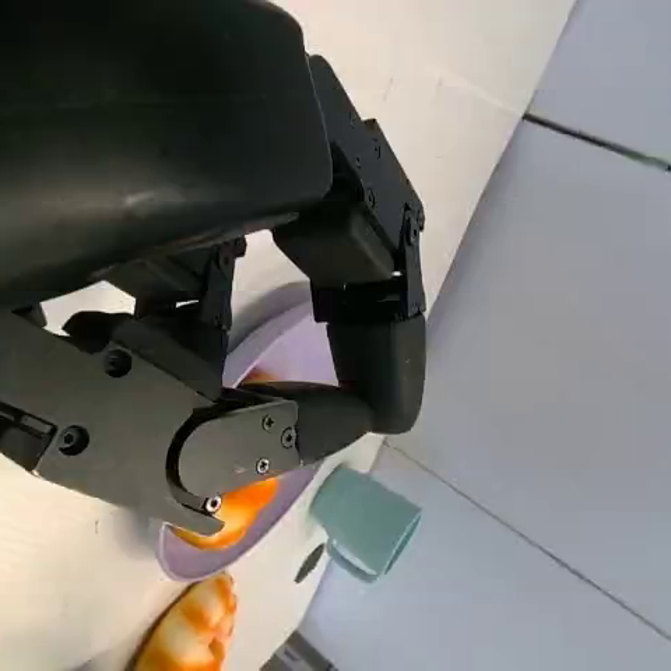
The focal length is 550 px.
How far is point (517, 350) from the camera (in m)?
0.56
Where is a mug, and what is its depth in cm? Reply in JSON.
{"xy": [365, 523], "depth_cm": 52.3}
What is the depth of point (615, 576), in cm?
53.2
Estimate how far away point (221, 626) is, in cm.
40.9
